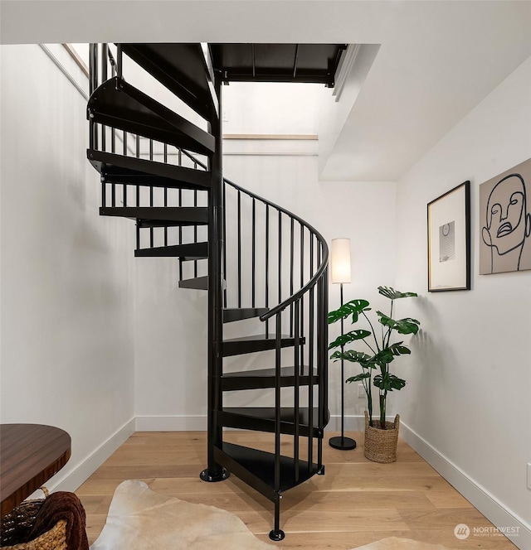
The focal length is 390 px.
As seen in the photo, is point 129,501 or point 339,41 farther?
point 129,501

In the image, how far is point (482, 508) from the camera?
7.20ft

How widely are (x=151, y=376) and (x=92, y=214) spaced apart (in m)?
1.64

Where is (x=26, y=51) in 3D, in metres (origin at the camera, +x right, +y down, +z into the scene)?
(-1.25, -1.17, 2.04)

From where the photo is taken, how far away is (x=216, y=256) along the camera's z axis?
2.67 m

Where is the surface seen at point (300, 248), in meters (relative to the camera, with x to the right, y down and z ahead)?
(0.31, -0.23, 3.47)

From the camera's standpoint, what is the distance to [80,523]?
4.99 feet

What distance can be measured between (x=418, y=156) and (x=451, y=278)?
113 cm

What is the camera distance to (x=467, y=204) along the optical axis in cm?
245

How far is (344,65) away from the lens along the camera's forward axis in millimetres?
2463

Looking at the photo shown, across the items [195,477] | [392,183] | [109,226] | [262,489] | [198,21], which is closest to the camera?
[198,21]

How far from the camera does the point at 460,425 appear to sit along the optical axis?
98.7 inches

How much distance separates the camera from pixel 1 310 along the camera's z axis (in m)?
1.82

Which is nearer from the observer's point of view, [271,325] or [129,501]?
[129,501]

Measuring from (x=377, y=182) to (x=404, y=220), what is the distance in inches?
19.0

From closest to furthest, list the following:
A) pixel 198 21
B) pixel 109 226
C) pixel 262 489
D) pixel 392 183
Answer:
pixel 198 21
pixel 262 489
pixel 109 226
pixel 392 183

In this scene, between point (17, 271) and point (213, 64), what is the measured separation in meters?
1.92

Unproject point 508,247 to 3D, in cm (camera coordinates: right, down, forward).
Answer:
(127, -15, 204)

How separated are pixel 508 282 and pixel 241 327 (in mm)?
2241

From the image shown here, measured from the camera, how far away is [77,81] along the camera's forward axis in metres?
2.54

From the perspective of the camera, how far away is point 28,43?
1725 millimetres

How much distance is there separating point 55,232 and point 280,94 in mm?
2603
